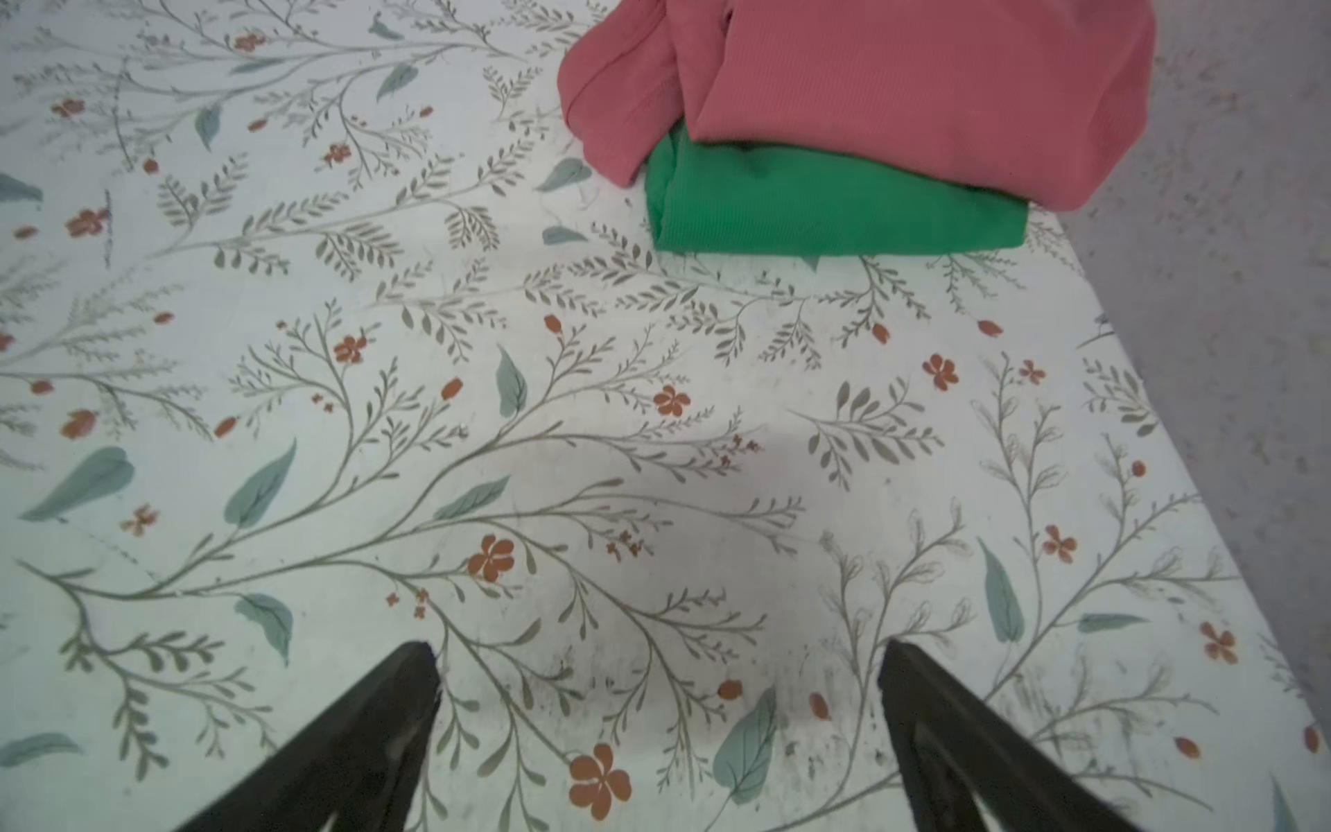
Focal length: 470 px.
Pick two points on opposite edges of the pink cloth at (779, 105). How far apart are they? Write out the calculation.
Real size ≈ 25.6 cm
Edges: (563, 105), (1146, 105)
Size in pixels = 1146 - 563 = 583 px
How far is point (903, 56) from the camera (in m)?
0.184
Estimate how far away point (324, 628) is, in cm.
15.9
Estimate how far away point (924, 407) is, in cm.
21.1
